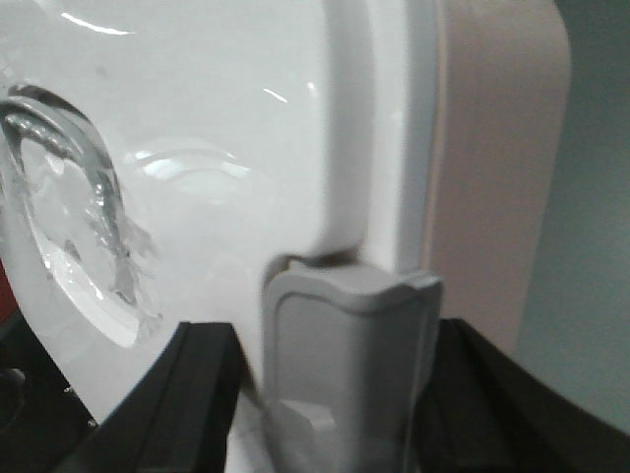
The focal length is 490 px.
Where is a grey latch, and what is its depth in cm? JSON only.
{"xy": [350, 330], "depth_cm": 7.8}
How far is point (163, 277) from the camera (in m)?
0.134
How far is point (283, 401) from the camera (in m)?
0.097
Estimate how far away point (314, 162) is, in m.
0.083
